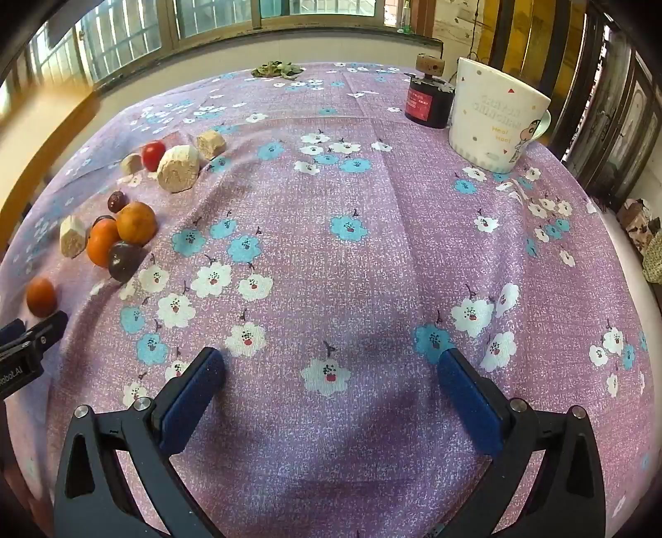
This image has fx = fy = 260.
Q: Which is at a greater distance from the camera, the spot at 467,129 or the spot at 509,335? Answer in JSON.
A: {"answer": "spot at 467,129"}
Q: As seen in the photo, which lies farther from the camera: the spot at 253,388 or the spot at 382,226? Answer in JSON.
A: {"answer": "spot at 382,226"}
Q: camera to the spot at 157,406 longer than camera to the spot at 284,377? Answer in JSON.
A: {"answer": false}
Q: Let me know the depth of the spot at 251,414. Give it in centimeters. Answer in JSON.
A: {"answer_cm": 9.5}
